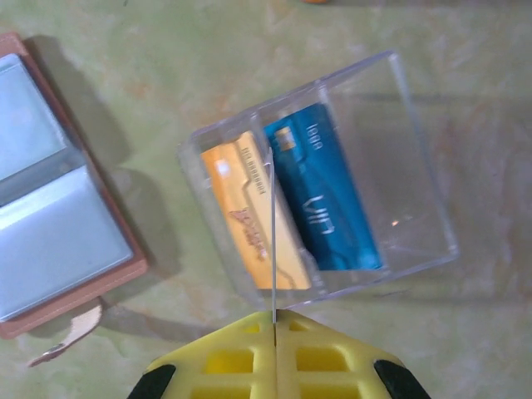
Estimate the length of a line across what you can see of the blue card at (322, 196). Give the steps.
Physical size ≈ 8.5 cm
Edge pixels: (291, 114), (350, 270)
Apparent size = √((350 − 291)² + (270 − 114)²) = 167 px
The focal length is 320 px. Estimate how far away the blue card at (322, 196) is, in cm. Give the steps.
Distance from the camera = focal length × physical size ÷ apparent size = 320 × 8.5 ÷ 167 = 16.3 cm
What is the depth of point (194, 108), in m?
0.20
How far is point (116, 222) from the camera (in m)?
0.20
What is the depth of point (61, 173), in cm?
18.8
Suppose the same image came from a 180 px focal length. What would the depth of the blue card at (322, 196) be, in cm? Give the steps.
Distance from the camera = focal length × physical size ÷ apparent size = 180 × 8.5 ÷ 167 = 9.2 cm
